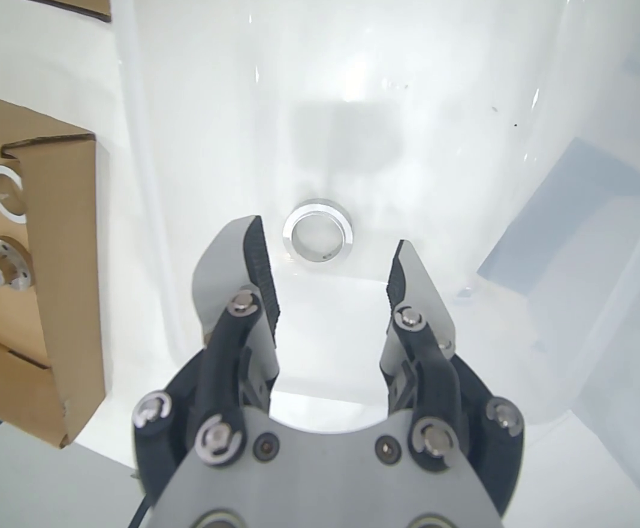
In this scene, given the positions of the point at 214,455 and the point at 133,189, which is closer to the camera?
the point at 214,455

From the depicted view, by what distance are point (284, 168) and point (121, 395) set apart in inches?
13.59

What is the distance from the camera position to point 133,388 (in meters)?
0.33

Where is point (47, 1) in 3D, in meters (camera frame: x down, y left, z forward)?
(-0.130, 0.137, 0.120)

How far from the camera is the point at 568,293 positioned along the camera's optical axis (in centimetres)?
20.5

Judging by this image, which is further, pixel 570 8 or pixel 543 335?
pixel 543 335

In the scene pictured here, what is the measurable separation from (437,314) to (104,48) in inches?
9.88

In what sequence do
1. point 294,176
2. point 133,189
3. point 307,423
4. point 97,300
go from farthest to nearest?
point 307,423 > point 97,300 > point 133,189 > point 294,176

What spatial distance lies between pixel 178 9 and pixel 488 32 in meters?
0.18

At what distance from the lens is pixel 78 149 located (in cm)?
18.7

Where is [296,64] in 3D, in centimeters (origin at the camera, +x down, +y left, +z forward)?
(-11.9, 1.4, 16.2)

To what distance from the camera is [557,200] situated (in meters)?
0.17

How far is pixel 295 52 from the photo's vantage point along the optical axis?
0.524ft

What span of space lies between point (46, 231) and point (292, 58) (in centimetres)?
19.5

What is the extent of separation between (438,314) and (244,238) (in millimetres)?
77

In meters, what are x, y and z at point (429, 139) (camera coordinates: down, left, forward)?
(-0.077, -0.068, 0.171)

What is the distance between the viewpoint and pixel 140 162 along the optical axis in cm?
20.5

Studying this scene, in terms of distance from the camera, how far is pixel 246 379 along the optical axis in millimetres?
76

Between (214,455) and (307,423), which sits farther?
(307,423)

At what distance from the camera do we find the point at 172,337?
286 millimetres

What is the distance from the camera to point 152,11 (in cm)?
15.7

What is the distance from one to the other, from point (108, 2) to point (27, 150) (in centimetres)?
9.9

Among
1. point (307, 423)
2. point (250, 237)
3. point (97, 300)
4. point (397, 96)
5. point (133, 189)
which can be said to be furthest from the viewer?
point (307, 423)
